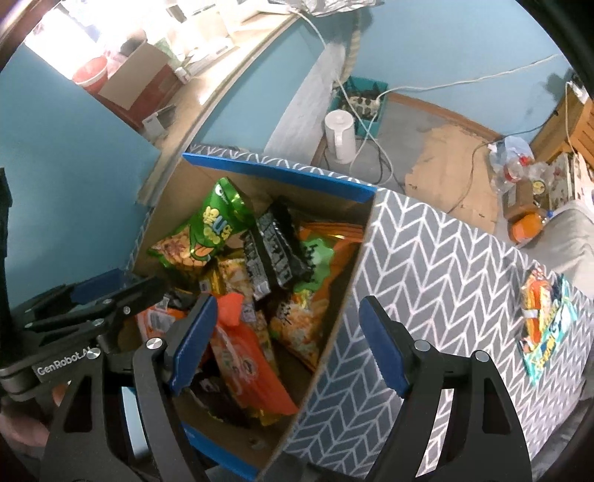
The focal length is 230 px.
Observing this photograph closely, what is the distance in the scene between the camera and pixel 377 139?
1024 mm

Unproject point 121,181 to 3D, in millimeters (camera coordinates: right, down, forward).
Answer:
(-288, -102, 311)

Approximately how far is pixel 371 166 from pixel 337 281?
94.2cm

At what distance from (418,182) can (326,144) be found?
0.490 m

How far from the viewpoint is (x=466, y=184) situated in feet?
2.773

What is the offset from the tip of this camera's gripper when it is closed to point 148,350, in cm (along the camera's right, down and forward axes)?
(-5.2, 0.4, -6.4)

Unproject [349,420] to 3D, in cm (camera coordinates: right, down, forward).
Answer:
(7.8, 22.7, 21.3)

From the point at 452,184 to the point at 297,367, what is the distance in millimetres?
1090

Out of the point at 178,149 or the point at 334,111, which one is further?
the point at 334,111

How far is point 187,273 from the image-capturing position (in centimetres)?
26.4

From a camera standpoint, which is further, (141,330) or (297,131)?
(297,131)

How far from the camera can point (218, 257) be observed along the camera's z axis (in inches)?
10.62

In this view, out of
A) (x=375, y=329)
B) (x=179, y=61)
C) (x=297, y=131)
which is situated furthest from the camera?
(x=297, y=131)

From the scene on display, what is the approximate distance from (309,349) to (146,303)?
0.162 metres

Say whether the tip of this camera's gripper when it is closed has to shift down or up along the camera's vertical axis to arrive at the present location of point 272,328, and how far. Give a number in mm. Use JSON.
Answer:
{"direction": "down", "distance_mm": 62}

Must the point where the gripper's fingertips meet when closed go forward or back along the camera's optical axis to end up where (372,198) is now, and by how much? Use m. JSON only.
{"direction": "forward", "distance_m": 0.045}

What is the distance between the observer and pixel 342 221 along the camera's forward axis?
24.3cm

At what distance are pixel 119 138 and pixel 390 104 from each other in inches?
51.55

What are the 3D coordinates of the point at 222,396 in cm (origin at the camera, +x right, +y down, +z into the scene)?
(-6.7, 16.2, 19.0)

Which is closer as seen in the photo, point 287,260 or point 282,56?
point 287,260

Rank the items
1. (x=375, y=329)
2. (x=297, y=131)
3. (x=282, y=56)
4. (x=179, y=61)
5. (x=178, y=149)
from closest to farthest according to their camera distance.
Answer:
(x=375, y=329)
(x=178, y=149)
(x=179, y=61)
(x=282, y=56)
(x=297, y=131)

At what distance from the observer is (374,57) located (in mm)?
816

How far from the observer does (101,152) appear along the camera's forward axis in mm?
255

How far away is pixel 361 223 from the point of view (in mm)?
220

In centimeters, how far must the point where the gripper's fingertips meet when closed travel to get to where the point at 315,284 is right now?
9.0

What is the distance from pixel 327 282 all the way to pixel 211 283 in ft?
0.484

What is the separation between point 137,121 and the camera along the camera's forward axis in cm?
34.4
